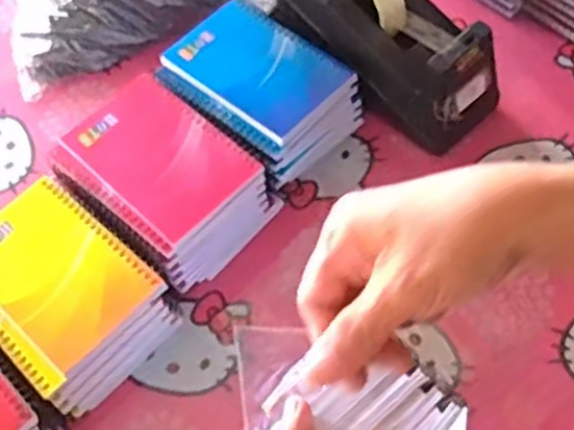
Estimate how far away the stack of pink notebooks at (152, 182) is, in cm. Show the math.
Opposite edges: (91, 114), (239, 254)
True size ~ 14.9 cm
Size in pixels = sqrt((239 - 91)**2 + (254 - 114)**2) = 204 px
Focal length ~ 760 px
Distance = focal length * true size / size in pixels = 760 * 14.9 / 204 = 55.5 cm
